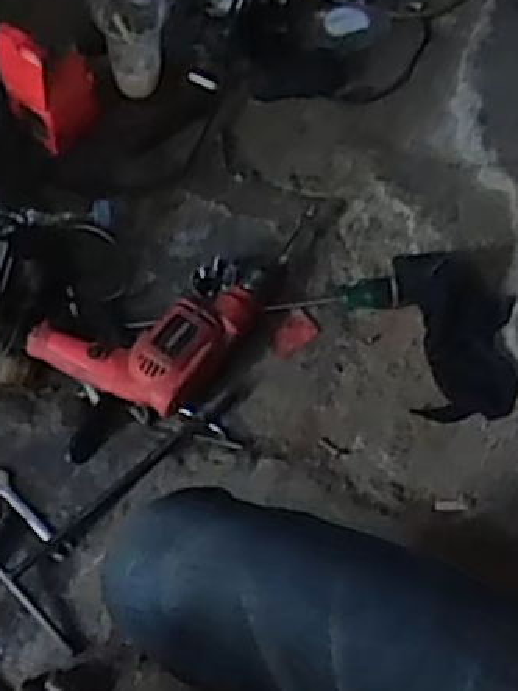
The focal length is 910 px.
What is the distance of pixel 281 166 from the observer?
1119 millimetres

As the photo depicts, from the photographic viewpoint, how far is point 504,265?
40.25 inches

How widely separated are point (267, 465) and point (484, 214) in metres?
0.385

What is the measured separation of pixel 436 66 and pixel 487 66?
0.209ft

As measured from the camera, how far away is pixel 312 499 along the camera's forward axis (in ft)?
3.006

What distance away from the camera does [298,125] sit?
1.151 metres

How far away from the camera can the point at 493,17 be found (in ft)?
3.930

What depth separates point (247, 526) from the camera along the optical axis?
1.961 feet

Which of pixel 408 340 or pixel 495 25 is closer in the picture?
pixel 408 340

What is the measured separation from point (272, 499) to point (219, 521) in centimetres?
32.5

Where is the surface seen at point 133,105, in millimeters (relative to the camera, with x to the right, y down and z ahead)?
(-156, -291, 1163)

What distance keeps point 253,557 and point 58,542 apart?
1.270 feet

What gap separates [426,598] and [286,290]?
505 mm

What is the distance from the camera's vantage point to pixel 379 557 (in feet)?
1.978

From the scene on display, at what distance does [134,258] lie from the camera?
1.063 meters

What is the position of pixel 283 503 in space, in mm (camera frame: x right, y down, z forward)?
(25, 163, 917)

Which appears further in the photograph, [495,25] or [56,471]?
[495,25]

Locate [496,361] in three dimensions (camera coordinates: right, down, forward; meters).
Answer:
(0.252, 0.020, 0.969)

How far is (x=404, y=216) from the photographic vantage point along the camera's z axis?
3.536 ft

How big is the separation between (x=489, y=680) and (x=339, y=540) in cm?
13.4
